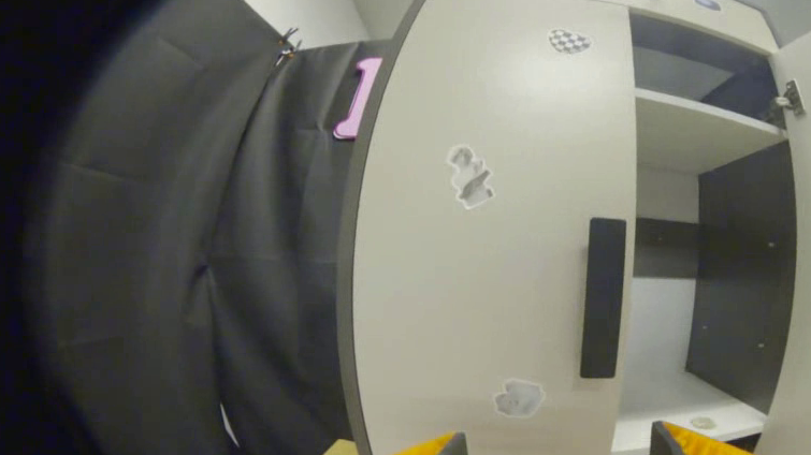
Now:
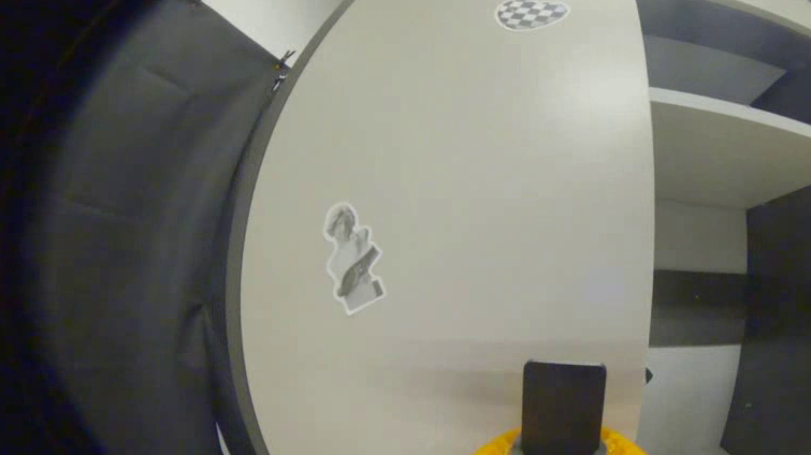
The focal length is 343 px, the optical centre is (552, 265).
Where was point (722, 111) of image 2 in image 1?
[685, 105]
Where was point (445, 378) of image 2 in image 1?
[530, 246]
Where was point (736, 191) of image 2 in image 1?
[692, 161]
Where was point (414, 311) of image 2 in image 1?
[513, 207]
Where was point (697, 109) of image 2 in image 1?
[668, 104]
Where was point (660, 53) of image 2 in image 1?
[643, 59]
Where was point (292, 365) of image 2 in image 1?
[414, 250]
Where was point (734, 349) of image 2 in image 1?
[691, 281]
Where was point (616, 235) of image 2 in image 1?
[621, 171]
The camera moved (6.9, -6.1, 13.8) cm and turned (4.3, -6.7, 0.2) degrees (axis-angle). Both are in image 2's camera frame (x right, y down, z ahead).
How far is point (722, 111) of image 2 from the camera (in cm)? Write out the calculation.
Same point in image 1: (685, 105)
Lens distortion: too large to triangulate
Estimated depth ≈ 19.9 cm
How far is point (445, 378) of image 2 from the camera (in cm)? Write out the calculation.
Same point in image 1: (530, 246)
Lens distortion: too large to triangulate
Estimated depth ≈ 15.7 cm
